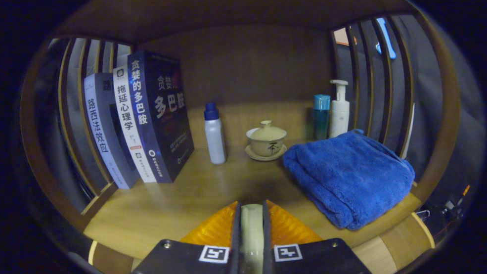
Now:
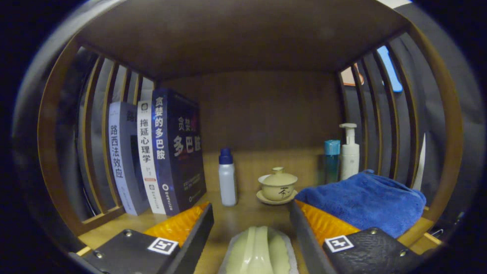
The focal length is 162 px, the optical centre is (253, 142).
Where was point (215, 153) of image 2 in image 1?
[200, 108]
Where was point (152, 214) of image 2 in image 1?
[144, 185]
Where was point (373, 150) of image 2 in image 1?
[364, 109]
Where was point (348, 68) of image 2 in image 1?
[342, 29]
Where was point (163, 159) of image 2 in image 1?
[146, 123]
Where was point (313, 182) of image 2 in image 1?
[302, 136]
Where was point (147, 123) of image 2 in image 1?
[124, 89]
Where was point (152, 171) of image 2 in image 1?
[136, 138]
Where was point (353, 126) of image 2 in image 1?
[344, 84]
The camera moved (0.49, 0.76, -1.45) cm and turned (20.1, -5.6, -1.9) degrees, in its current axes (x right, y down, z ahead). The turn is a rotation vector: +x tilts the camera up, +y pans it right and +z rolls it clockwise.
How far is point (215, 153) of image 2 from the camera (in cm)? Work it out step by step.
Same point in image 1: (200, 108)
Lens distortion: too large to triangulate
Estimated depth: about 40.0 cm
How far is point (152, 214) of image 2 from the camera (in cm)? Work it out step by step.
Same point in image 1: (144, 185)
Lens distortion: too large to triangulate
Estimated depth: about 24.2 cm
